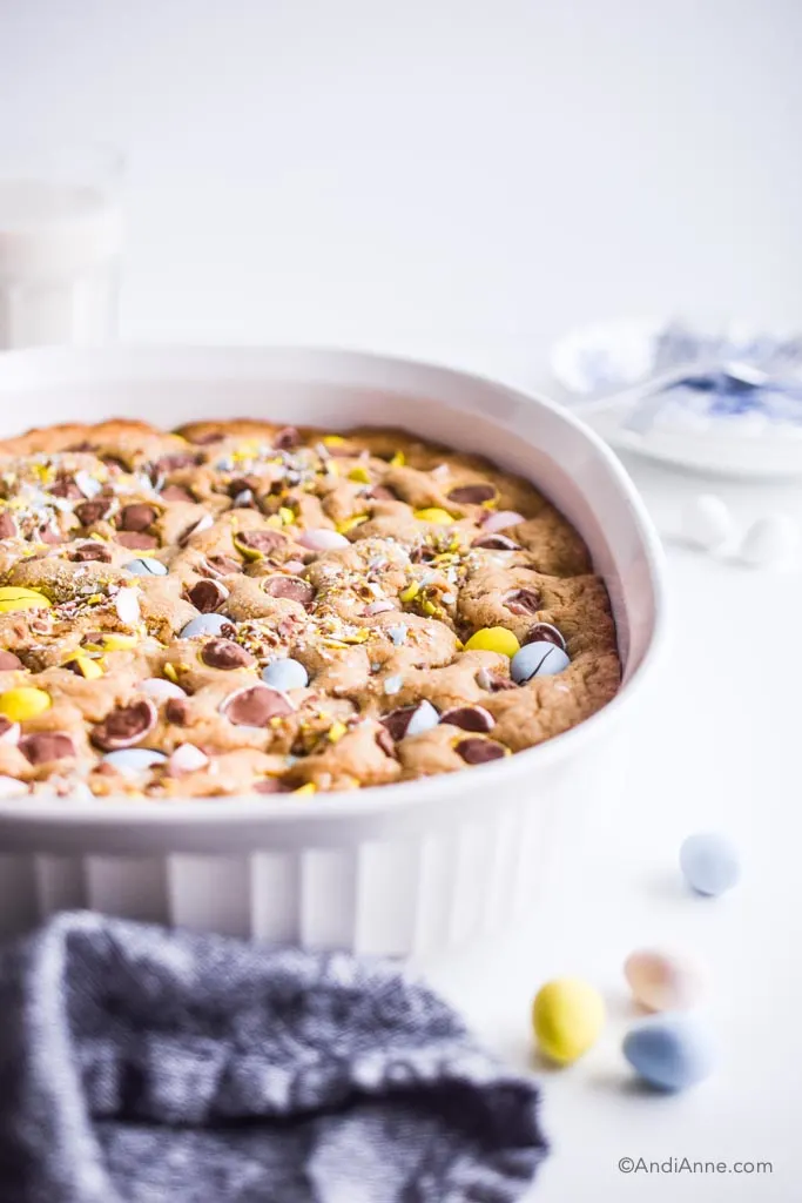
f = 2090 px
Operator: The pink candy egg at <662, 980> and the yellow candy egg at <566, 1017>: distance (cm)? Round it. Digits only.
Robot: 3
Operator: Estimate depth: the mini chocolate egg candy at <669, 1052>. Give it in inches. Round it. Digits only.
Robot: 20
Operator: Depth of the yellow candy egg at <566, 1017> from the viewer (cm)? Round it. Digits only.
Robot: 51
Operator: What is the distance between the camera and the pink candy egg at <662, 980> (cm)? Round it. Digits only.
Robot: 53
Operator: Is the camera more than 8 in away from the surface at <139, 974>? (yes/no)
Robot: Yes
